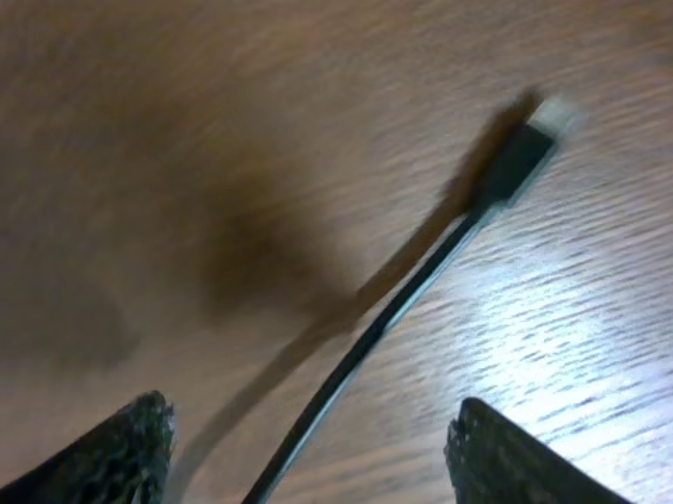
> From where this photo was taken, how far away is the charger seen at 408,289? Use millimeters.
114 mm.
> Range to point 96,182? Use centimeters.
9.9 cm from the camera.
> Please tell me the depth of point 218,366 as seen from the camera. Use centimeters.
It's 11.8 cm away.
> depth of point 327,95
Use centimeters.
Looks like 10.3 cm.
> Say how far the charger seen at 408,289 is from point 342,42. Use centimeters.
~5.9 cm
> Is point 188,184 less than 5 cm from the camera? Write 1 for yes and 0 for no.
0
